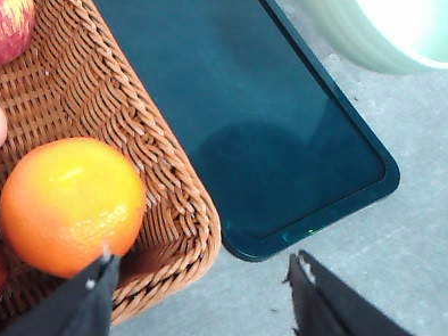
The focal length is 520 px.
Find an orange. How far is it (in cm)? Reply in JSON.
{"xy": [74, 196], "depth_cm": 26.5}
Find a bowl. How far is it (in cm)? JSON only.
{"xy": [395, 1], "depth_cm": 35.8}
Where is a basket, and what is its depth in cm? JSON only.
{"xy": [74, 84], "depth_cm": 35.0}
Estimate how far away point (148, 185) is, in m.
0.313
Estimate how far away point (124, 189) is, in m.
0.277
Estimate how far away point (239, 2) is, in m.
0.472
